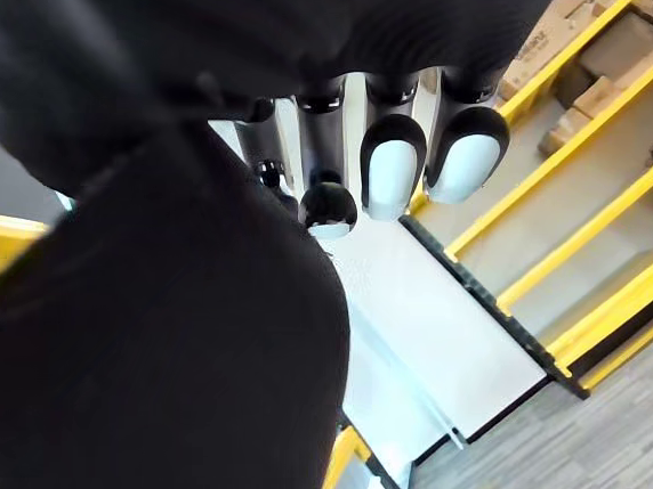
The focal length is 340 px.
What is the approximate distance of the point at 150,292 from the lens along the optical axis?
4.8cm

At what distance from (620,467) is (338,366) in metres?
1.704

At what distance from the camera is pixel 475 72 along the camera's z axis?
75 millimetres

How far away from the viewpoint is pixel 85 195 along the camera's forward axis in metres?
0.046

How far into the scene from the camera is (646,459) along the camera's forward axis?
112.4cm

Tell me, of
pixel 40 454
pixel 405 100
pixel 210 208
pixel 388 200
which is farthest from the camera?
pixel 388 200

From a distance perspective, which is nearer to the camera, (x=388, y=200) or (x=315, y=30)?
(x=315, y=30)

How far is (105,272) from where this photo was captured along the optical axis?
44 mm

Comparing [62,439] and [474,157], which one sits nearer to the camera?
[62,439]

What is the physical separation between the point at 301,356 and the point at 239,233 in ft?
0.081

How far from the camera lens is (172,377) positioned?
47 millimetres

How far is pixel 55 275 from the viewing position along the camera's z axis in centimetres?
3.8

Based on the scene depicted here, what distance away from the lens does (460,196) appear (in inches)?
4.55

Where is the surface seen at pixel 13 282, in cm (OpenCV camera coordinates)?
(-3.1, 0.4, 3.4)

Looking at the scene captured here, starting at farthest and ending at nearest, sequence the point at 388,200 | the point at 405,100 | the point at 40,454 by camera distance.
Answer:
the point at 388,200 > the point at 405,100 > the point at 40,454

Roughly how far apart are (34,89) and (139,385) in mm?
38

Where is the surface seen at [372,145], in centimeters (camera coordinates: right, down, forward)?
(1.4, -3.0, 10.4)

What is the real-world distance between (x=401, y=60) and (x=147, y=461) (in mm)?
71

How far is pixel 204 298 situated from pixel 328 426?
1.40 inches

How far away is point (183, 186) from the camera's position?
5.3 cm

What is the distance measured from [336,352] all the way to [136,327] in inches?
1.49

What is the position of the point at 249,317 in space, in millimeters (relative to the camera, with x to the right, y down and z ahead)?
(-13, 12, 57)

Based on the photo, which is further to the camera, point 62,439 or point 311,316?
point 311,316
